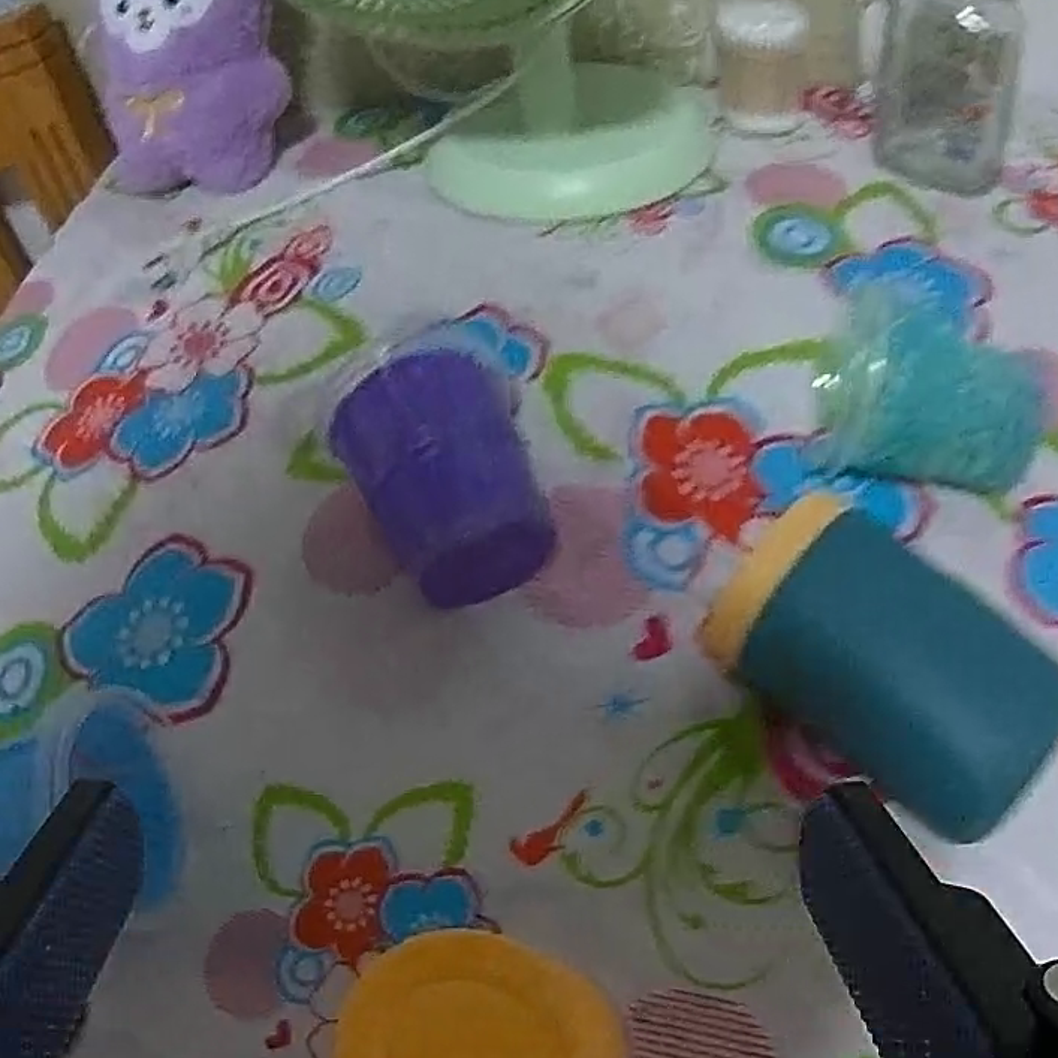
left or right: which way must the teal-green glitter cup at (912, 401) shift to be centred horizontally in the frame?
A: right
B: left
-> B
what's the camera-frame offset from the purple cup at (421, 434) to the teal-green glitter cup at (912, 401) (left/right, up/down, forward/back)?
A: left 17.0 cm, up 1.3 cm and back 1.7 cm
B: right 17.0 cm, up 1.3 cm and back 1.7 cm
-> B
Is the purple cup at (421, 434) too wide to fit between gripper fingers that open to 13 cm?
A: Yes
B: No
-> B
